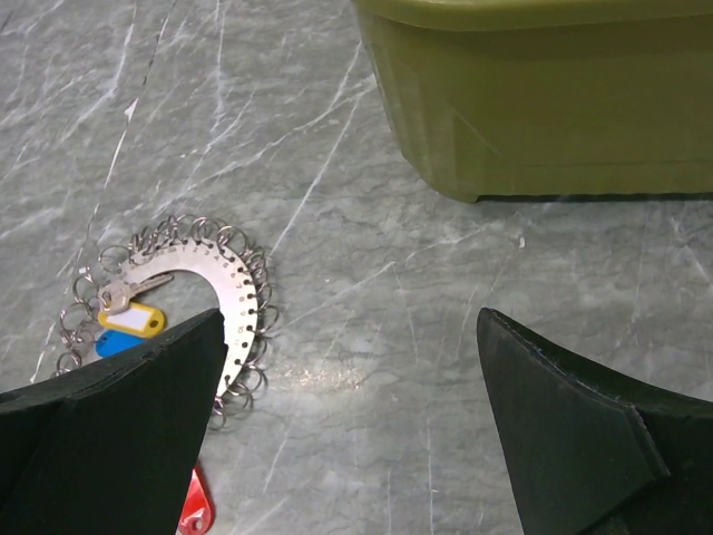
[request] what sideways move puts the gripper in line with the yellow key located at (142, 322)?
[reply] left by 15.2 cm
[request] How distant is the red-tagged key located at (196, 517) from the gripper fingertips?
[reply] 18.8 cm
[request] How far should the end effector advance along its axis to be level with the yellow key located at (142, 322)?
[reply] 8.3 cm
